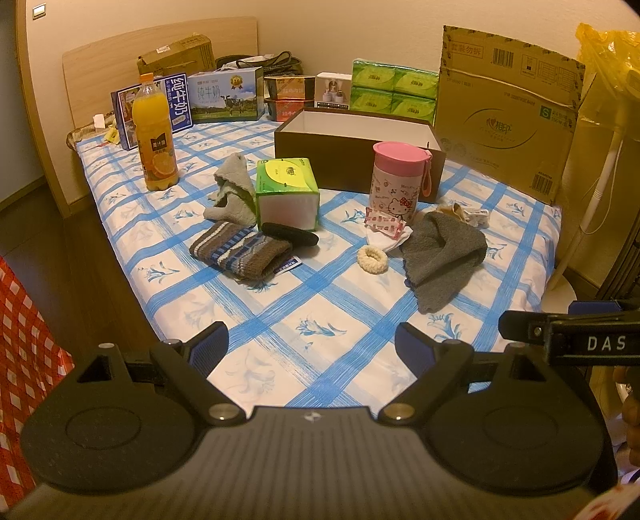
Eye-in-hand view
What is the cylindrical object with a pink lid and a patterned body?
It is a lidded cup or tumbler with a pink strap.
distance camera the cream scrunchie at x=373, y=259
446 mm.
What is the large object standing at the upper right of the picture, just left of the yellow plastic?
It is a large brown cardboard box.
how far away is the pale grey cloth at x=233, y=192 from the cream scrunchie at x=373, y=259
256 mm.
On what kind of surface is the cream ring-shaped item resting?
On a blue and white patterned sheet.
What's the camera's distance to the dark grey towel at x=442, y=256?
380 mm.
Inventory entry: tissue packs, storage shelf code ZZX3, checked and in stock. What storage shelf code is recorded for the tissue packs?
The recorded storage shelf code is ZZX3.
